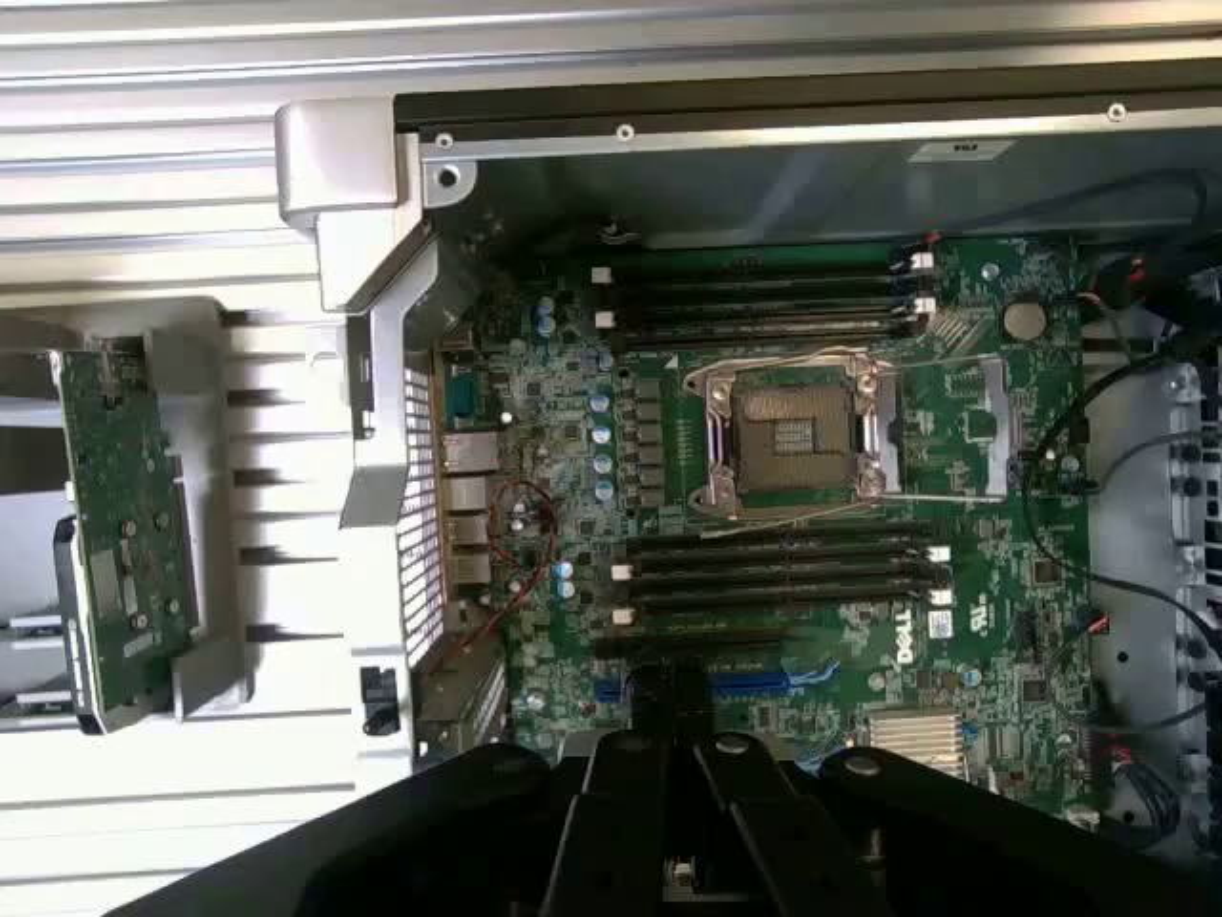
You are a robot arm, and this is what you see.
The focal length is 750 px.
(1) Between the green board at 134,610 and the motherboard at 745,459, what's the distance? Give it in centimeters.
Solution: They're about 27.8 centimetres apart.
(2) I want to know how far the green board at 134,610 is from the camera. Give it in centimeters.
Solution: Approximately 31.7 centimetres.
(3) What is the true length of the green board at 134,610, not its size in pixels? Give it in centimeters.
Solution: About 15.5 centimetres.
